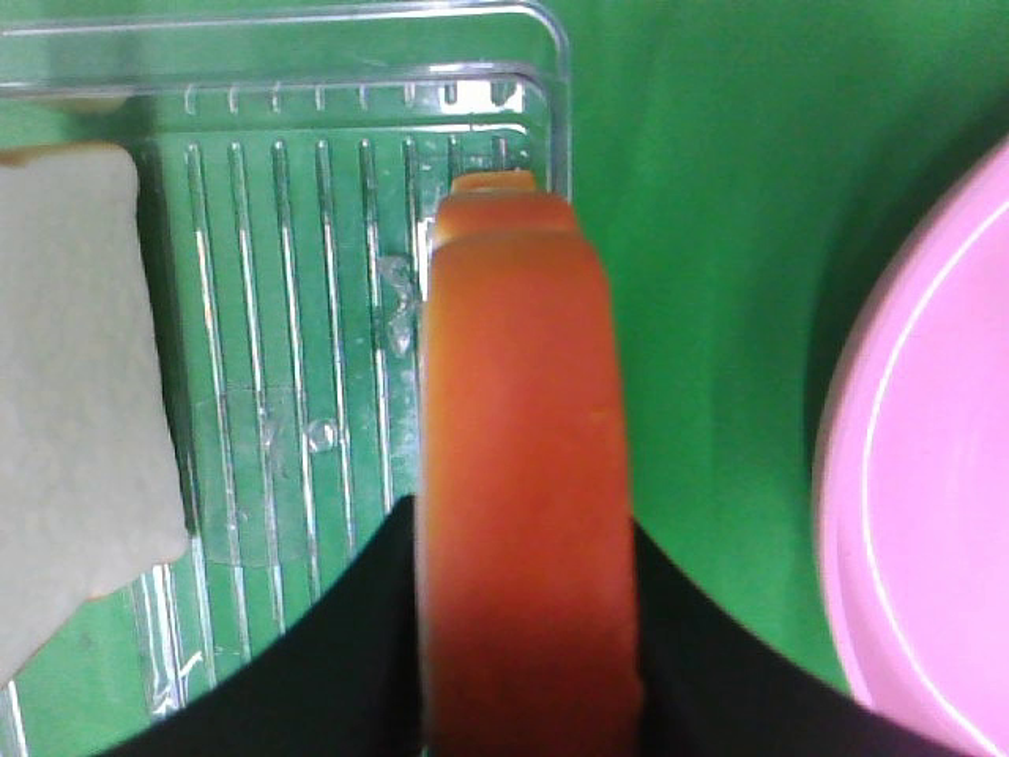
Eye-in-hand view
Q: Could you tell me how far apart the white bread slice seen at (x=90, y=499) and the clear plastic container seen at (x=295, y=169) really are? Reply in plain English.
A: That's roughly 9.1 cm.
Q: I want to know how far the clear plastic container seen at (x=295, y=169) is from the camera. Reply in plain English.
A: Approximately 19.8 cm.
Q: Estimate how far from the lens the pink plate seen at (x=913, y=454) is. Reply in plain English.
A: It's roughly 18.6 cm from the lens.
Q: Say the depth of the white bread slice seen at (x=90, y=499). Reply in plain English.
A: Roughly 17.8 cm from the viewpoint.
